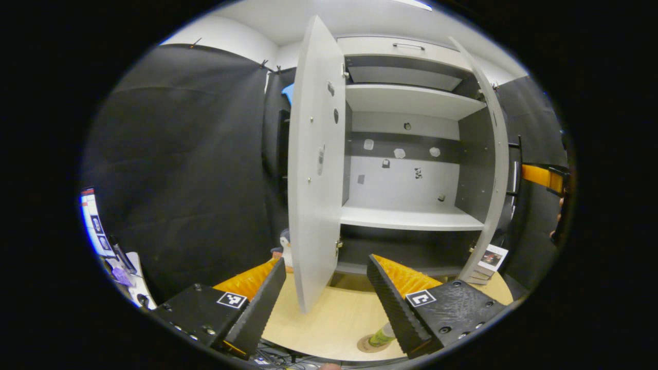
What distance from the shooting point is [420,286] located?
0.08 m

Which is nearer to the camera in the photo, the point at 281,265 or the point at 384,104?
the point at 281,265

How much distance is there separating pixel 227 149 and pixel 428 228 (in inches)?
36.08

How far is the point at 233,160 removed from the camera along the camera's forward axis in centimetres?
74.2

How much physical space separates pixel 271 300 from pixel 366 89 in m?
0.56

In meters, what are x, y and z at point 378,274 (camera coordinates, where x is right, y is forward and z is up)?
(0.040, 0.111, -0.079)

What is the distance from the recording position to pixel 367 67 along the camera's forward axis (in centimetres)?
44.5

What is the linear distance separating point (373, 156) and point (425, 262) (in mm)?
508

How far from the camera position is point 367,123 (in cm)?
62.5

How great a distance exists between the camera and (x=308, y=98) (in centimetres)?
19.2

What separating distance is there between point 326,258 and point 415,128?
630 mm

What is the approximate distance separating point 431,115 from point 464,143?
19.1cm

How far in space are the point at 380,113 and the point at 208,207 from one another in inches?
36.27

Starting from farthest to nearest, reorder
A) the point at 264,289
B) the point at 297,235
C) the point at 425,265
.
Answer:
the point at 425,265, the point at 297,235, the point at 264,289

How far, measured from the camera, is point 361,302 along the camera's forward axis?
419mm

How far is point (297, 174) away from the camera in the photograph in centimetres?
19.0

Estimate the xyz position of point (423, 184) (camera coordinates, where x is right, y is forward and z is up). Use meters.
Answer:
(0.396, 0.601, 0.013)

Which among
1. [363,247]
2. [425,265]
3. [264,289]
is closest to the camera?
[264,289]

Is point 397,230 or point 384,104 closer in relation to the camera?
point 384,104

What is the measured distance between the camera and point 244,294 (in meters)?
0.07

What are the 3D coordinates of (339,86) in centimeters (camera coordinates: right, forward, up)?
(2.7, 33.3, 28.4)

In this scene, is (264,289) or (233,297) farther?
(264,289)

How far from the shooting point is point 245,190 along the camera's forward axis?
818mm
